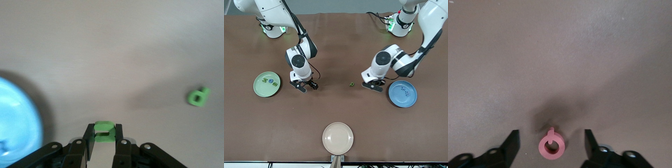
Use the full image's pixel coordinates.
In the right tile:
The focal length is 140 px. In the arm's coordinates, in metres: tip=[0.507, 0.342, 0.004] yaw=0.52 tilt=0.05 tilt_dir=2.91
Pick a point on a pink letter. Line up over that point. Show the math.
Pink letter: pixel (551, 147)
Going straight down, the gripper lands at: (552, 132)
Offset right in the image ≈ -0.002 m
Offset up in the image ≈ -0.023 m
Image right, in the arm's axes = (cos(yaw), sin(yaw)) = (cos(0.52), sin(0.52)) = (0.868, 0.497)
Image up, in the arm's axes = (-sin(yaw), cos(yaw)) = (-0.497, 0.868)
Move = offset right · image right + offset up · image up = -0.002 · (0.868, 0.497) + (-0.023) · (-0.497, 0.868) = (0.010, -0.021) m
New position = tip + move = (0.507, 0.342) + (0.010, -0.021) = (0.517, 0.321) m
Length of the move = √(0.010² + (-0.021)²) = 0.023 m
Lined up to begin with (within 0.02 m)? 0.023 ≥ 0.02, so no
